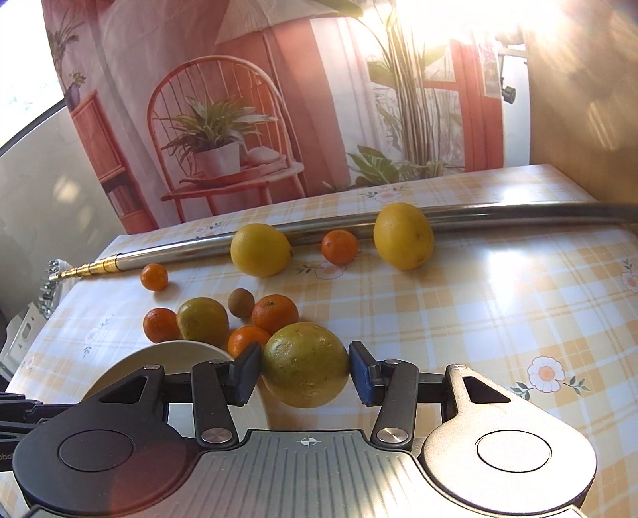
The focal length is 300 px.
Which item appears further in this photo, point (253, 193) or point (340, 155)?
point (253, 193)

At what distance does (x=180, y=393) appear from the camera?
3.36 inches

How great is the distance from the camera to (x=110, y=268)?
425 mm

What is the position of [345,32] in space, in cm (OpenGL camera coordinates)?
(8.1, 50.8, -45.6)

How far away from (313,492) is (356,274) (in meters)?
0.246

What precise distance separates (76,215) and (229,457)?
1406 millimetres

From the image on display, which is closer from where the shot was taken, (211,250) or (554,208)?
(554,208)

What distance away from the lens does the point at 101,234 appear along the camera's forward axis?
1103 millimetres

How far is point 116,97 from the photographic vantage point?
61.5 cm

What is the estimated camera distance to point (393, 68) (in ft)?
1.602

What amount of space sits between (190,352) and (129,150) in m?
0.813

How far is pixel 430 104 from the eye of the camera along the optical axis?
51.7 centimetres

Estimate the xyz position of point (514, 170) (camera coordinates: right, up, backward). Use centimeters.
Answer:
(33.6, 17.4, -37.0)

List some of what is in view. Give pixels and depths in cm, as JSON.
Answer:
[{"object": "large mottled yellow-green citrus", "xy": [305, 364], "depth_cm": 12.0}]

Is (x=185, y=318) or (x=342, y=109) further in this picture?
(x=342, y=109)

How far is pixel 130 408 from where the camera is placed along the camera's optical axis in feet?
0.201

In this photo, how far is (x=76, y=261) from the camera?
3.498 ft

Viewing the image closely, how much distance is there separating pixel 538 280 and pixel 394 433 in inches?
9.42
